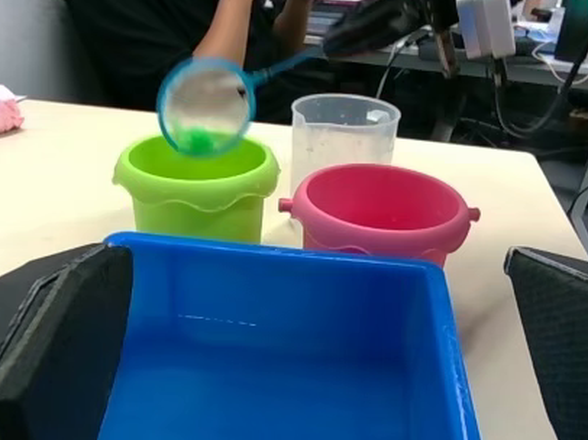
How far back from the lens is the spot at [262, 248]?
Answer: 13.2 inches
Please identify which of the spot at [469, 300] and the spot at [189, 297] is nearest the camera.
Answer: the spot at [189, 297]
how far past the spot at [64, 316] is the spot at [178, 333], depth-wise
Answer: 11.1 inches
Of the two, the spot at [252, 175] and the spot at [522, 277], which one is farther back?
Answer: the spot at [252, 175]
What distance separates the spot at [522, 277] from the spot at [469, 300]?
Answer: 14.1 inches
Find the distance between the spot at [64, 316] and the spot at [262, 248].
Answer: 10.5 inches
